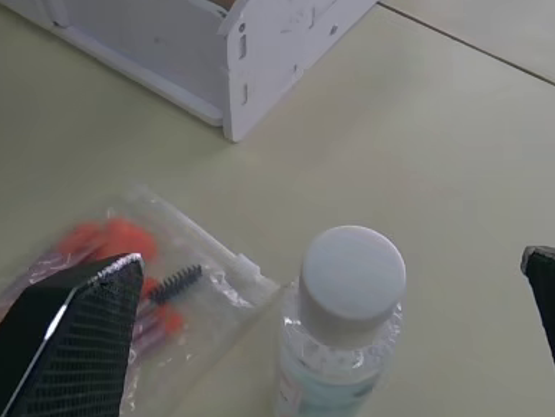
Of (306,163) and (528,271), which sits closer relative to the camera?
(528,271)

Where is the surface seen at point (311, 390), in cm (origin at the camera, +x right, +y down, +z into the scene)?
(0.9, 4.9, 15.0)

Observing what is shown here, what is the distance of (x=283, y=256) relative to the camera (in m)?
0.235

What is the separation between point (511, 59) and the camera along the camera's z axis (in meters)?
0.308

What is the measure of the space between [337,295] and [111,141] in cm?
18.2

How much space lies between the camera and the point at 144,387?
0.665 feet

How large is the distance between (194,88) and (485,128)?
14.4cm

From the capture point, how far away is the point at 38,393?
6.2cm

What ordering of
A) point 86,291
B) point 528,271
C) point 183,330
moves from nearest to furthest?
point 86,291 → point 528,271 → point 183,330

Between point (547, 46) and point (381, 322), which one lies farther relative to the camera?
point (547, 46)

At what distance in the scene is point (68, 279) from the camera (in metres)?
0.079

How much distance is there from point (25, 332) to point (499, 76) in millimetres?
290

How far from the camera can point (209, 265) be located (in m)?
0.232

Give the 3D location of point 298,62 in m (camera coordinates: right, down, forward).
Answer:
(0.010, -0.073, 0.285)

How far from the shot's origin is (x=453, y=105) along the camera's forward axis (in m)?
0.289

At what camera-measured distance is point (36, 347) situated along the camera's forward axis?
2.52 inches

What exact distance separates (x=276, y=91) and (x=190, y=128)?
0.152ft
